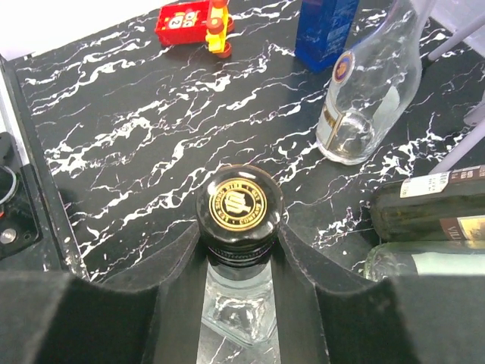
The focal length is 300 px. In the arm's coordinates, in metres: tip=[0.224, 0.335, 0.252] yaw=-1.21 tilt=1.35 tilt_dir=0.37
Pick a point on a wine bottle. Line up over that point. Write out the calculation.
Wine bottle: pixel (239, 206)
Spot straight below the gripper: (240, 224)
Error right in the image ≈ 0.001 m
Error up in the image ≈ -0.004 m
Image right, in the arm's axes = (cos(yaw), sin(yaw)) = (cos(-1.21), sin(-1.21)) = (0.353, -0.936)
Image up, in the arm's axes = (-sin(yaw), cos(yaw)) = (0.936, 0.353)
Move = error right · image right + error up · image up = 0.001 · (0.353, -0.936) + (-0.004) · (0.936, 0.353) = (-0.003, -0.002) m
Target = tip + move = (0.224, 0.335) + (-0.003, -0.002) = (0.221, 0.333) m
Length of the move = √((-0.003)² + (-0.002)²) = 0.004 m
Lined up already (within 0.02 m)? 0.004 < 0.02, so yes
